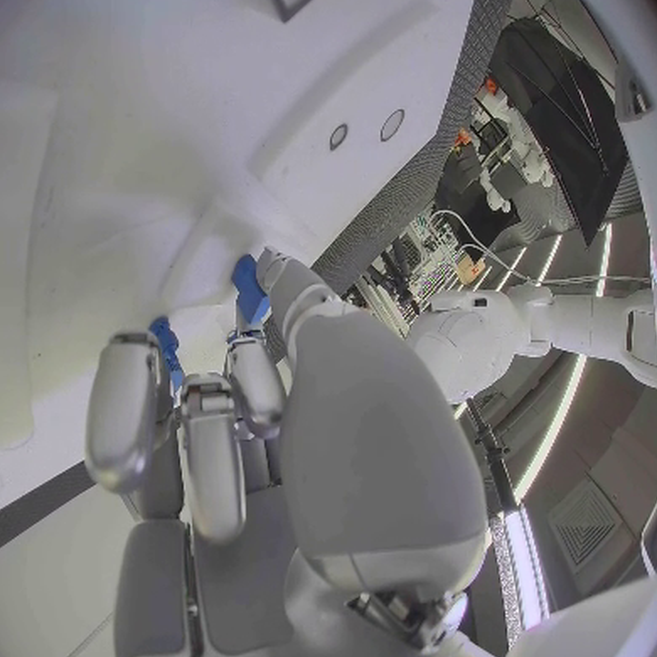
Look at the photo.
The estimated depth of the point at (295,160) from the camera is 4.0 in.
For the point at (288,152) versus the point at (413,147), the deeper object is the point at (413,147).
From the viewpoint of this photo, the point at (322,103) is 3.2 in away.
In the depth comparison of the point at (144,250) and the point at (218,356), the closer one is the point at (144,250).
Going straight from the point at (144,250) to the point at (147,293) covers 1.0 in.
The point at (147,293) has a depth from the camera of 3.4 in.
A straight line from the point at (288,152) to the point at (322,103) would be 0.9 in long.
